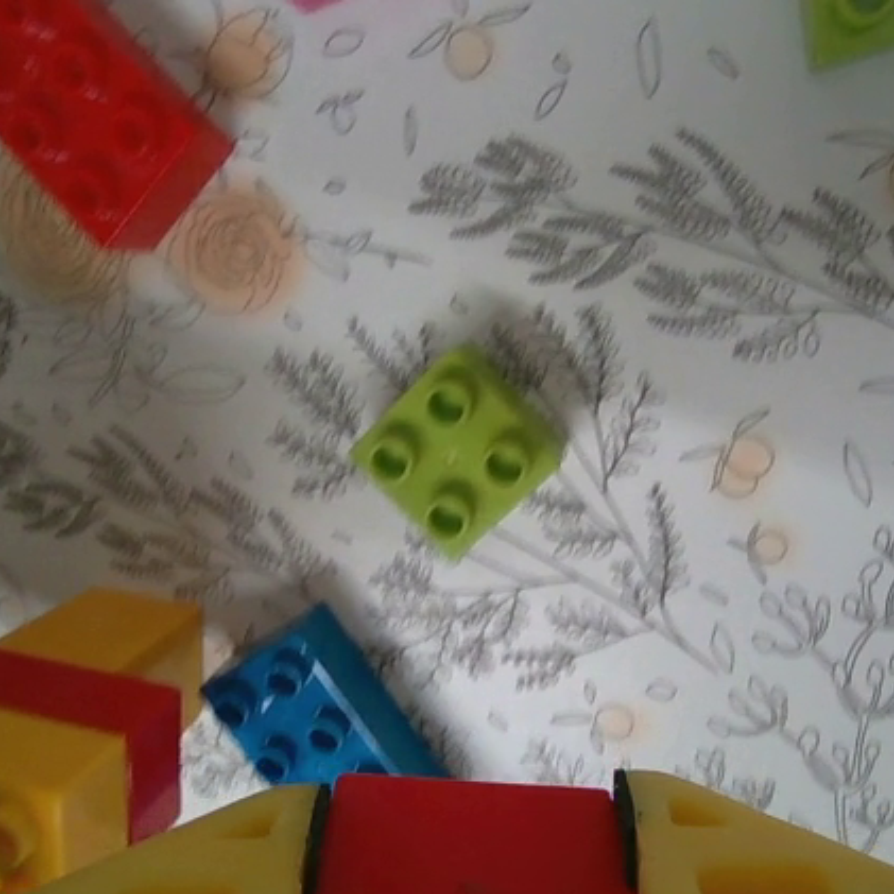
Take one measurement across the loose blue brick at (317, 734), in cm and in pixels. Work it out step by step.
True size ≈ 3.6 cm
Edges: (260, 776), (384, 686)
Size in the image = √((384 - 260)² + (776 - 686)²) = 153 px
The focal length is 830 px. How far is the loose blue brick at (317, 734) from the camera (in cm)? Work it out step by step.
Distance from the camera = focal length · true size / size in the image = 830 · 3.6 / 153 = 19.5 cm
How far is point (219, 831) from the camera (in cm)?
7.9
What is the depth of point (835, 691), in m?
0.184
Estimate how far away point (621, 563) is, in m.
0.185
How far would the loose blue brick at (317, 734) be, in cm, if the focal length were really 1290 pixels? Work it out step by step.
Distance from the camera = focal length · true size / size in the image = 1290 · 3.6 / 153 = 30.4 cm
